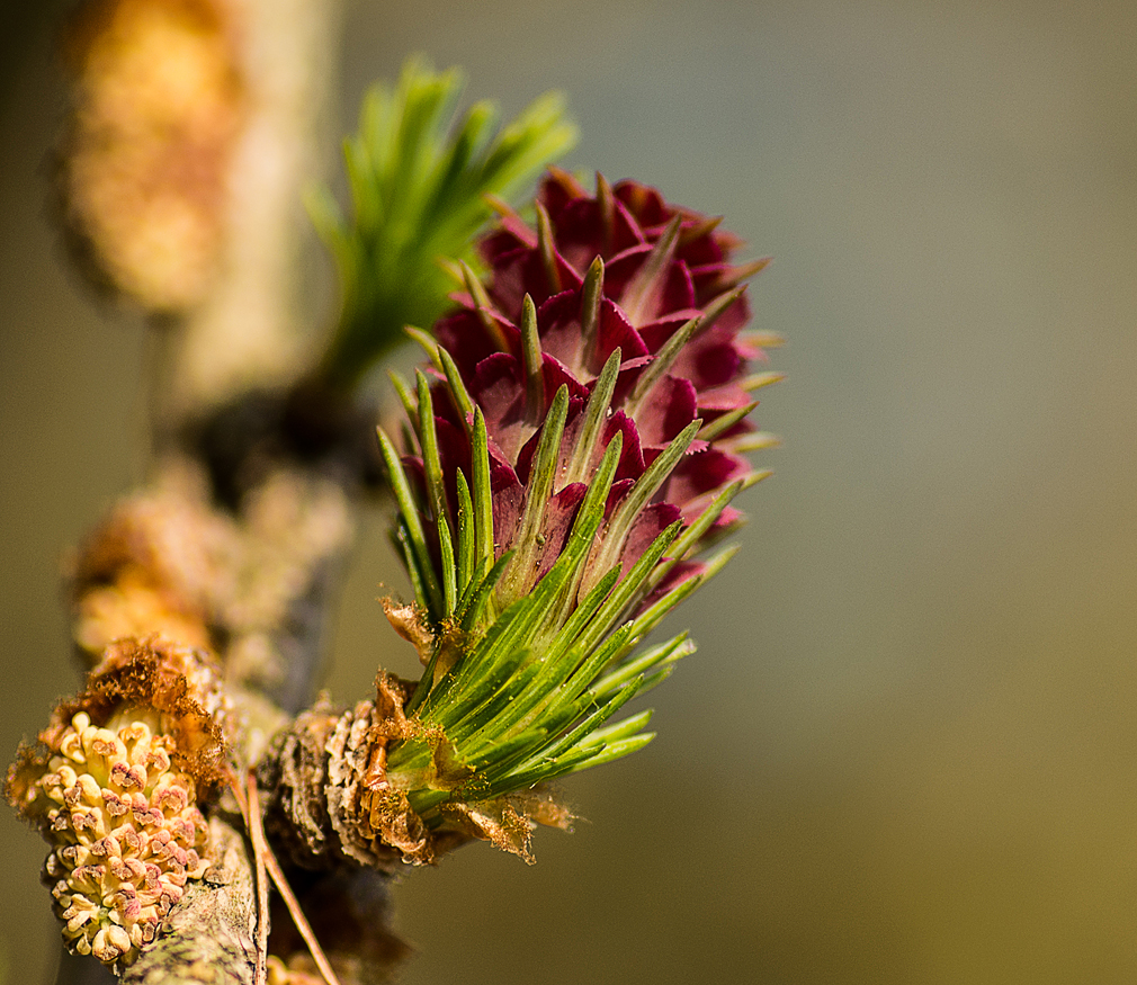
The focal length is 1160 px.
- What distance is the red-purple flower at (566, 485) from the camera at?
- Around 3.8 cm
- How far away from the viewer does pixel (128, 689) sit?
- Around 3.9 cm
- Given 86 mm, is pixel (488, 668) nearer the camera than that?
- Yes
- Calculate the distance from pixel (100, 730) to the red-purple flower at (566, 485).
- Around 1.7 cm
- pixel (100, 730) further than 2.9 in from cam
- No
